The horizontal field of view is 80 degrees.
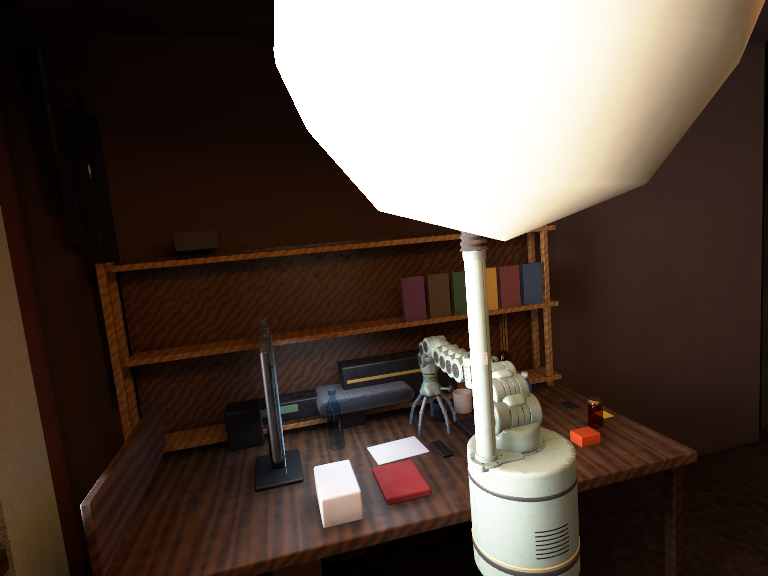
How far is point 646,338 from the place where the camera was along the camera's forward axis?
2.80 metres

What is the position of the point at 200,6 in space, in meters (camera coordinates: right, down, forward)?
(-0.732, -1.123, 1.812)

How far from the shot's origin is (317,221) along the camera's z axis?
2.23 meters

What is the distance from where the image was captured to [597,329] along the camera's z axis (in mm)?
2703

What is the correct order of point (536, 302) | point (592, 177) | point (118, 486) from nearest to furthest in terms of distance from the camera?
point (592, 177) < point (118, 486) < point (536, 302)

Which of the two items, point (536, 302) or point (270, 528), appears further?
point (536, 302)

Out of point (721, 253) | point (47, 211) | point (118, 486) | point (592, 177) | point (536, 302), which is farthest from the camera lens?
point (721, 253)

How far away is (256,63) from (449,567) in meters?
2.57

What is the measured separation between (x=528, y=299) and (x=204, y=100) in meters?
1.83

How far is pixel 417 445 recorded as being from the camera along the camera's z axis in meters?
1.90

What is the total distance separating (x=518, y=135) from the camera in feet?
1.44

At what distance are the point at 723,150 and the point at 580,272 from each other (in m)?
1.24

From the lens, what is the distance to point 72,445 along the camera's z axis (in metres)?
2.05

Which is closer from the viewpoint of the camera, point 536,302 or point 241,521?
point 241,521

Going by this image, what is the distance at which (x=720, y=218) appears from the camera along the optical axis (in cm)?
285.4

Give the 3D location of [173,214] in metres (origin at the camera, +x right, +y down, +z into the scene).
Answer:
(-0.956, -0.334, 2.064)

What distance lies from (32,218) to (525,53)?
2.23m

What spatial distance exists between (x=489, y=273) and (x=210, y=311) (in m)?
1.37

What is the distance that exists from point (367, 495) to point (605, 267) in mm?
1942

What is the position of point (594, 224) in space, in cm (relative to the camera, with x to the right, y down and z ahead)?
(121.7, -36.7, 262.7)

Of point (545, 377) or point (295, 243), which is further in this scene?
point (545, 377)

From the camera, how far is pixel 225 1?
1.79m

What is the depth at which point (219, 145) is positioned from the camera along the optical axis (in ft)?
6.84
